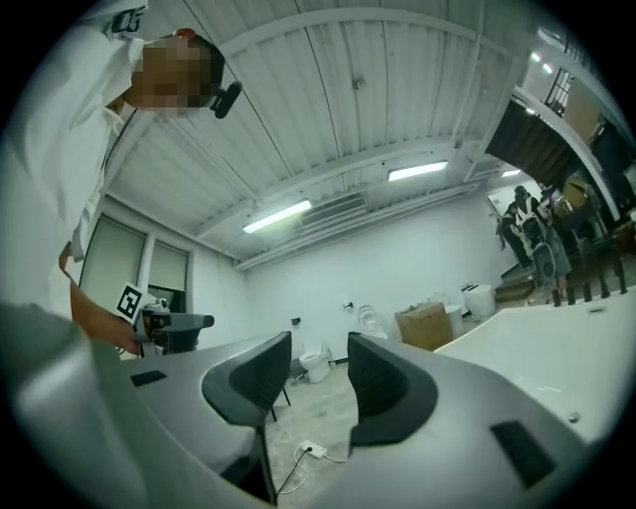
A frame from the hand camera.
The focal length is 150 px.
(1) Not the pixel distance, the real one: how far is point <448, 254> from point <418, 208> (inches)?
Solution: roughly 47.3in
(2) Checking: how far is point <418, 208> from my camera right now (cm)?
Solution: I'd estimate 291.5cm.
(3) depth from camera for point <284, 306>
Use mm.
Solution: It's roughly 3162mm from the lens.
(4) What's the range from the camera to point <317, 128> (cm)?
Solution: Close to 141.2cm.
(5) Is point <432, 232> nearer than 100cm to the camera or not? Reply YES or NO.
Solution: NO.
